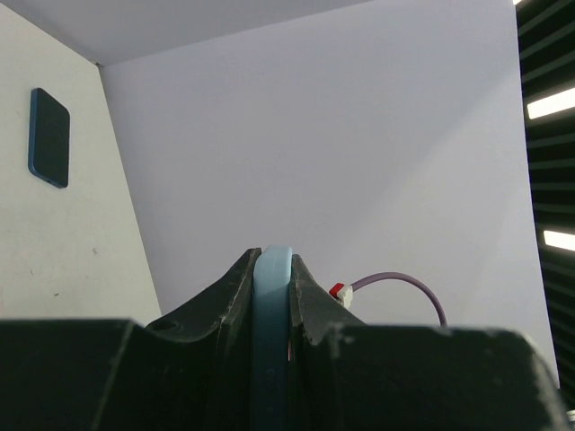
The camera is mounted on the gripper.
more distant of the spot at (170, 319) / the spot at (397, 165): the spot at (397, 165)
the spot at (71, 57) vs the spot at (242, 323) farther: the spot at (71, 57)
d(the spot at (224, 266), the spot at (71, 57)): 51.9 cm
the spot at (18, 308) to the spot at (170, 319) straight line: 45.0 cm
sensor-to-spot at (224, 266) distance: 83.0 cm
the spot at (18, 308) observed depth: 41.2 cm
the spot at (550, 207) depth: 242.7 cm
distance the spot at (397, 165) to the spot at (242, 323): 79.8 cm
